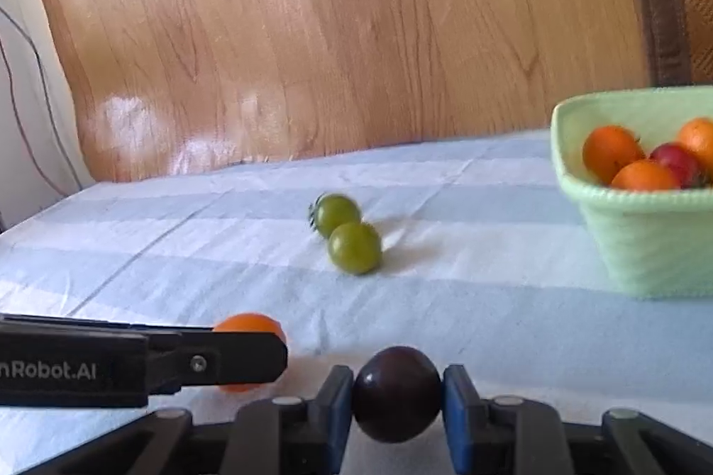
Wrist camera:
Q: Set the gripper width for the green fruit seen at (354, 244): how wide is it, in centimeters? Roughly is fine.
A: Roughly 3 cm.
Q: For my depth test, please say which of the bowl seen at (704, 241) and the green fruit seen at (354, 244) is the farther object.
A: The green fruit.
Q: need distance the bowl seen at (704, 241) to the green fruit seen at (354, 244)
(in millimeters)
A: Roughly 163 mm.
